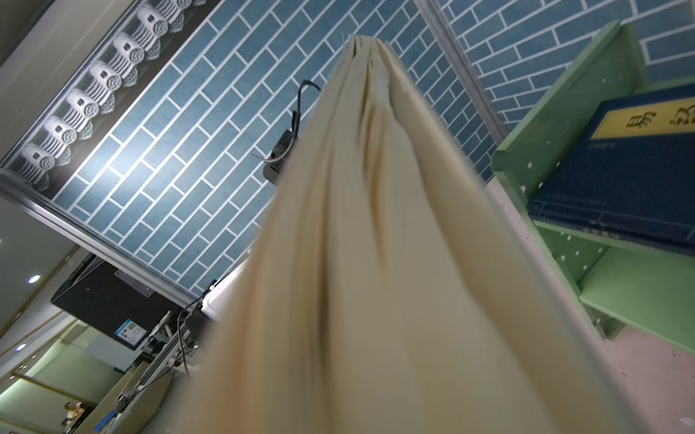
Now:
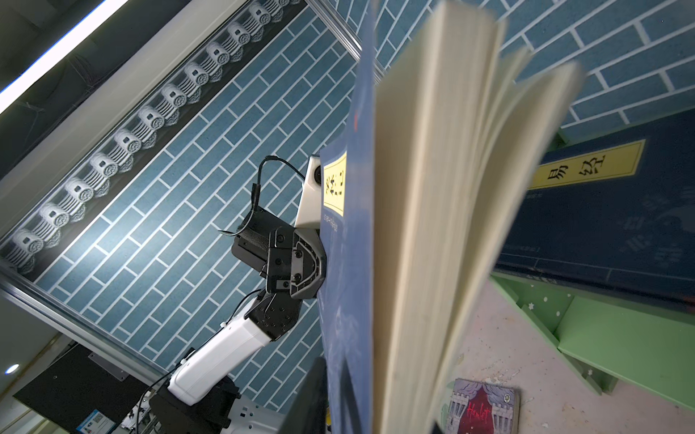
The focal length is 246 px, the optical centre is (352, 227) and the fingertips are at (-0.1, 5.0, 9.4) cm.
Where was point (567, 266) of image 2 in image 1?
[638, 222]
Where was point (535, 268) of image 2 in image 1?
[597, 221]
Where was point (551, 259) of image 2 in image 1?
[619, 213]
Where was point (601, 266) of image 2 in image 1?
[682, 224]
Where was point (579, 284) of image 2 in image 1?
[648, 240]
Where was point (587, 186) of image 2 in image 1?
[679, 137]
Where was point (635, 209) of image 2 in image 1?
out of view
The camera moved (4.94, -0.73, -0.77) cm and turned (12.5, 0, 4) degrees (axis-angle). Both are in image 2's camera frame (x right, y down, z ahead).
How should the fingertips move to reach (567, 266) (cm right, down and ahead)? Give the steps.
Same point in image 1: (638, 222)
Lens distortion: small
Without the rotation = (638, 222) rotated by (-12.5, 0, -4) degrees = (642, 256)
Parallax in x = 642 − 567 = 75 px
Pixels from centre = 642 − 352 = 290 px
Depth = (focal length × move right − pixels from centre × move ahead) / parallax = (246 × 4.94 − 290 × (-0.77)) / 75 = (1215.24 − (-223.3)) / 75 = 1438.54 / 75 = 19.2 cm
Right of the camera ≈ 16.7 cm
Down from the camera ≈ 2.8 cm
Offset = (right, down, depth) − fingertips = (16.7, 2.8, 19.2) − (-0.1, 5.0, 9.4) = (16.8, -2.2, 9.8) cm
Between the fingers? no
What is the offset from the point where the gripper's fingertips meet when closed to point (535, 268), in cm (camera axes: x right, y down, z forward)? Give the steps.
Same point in image 1: (597, 221)
Lens distortion: small
Without the rotation = (597, 221) rotated by (-12.5, 0, -4) degrees = (601, 258)
Parallax in x = 601 − 535 = 66 px
Pixels from centre = 601 − 352 = 249 px
Depth = (focal length × move right − pixels from centre × move ahead) / parallax = (246 × 4.94 − 249 × (-0.77)) / 66 = (1215.24 − (-191.73)) / 66 = 1406.97 / 66 = 21.3 cm
Right of the camera ≈ 15.7 cm
Down from the camera ≈ 3.3 cm
Offset = (right, down, depth) − fingertips = (15.7, 3.3, 21.3) − (-0.1, 5.0, 9.4) = (15.8, -1.7, 11.9) cm
Between the fingers? no
